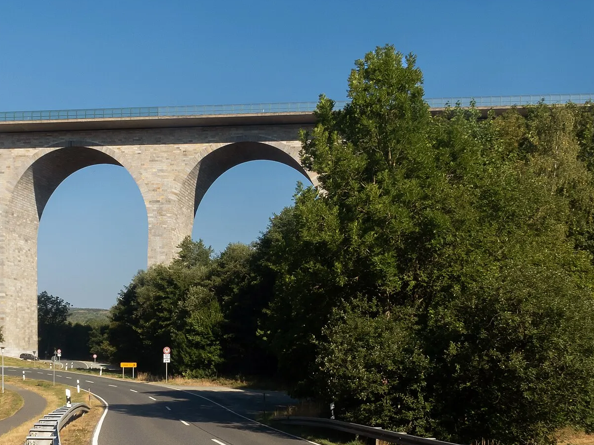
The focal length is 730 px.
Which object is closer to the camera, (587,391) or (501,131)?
(587,391)

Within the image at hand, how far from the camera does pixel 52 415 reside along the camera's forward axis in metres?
18.6

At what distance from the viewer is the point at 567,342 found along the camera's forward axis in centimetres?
1673

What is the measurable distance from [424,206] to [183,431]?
31.9 ft

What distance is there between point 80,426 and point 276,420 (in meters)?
6.68

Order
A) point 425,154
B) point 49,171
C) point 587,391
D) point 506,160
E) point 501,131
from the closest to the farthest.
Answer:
point 587,391 < point 425,154 < point 506,160 < point 501,131 < point 49,171

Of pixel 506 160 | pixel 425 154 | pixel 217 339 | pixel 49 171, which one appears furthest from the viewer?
pixel 49 171

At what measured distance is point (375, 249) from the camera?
70.3 ft

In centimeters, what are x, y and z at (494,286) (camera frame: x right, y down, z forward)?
(478, 157, 1796)

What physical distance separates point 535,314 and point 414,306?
5243mm

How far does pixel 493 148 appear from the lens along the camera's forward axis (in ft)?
95.9

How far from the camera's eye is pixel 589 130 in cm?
3720

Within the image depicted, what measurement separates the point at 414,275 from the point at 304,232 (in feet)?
12.1

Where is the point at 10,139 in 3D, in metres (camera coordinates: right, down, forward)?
(-23.99, -6.96, 59.44)

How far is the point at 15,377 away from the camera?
50629mm

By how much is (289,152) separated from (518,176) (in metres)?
31.3

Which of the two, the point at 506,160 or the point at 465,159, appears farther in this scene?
the point at 506,160

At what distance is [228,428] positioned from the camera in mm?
22005

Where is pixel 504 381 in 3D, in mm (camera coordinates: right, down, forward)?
(4855, 3743, 17260)

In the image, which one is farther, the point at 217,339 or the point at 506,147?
the point at 217,339

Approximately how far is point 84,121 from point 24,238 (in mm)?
12474

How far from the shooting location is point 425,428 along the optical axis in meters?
19.2

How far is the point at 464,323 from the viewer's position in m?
18.5
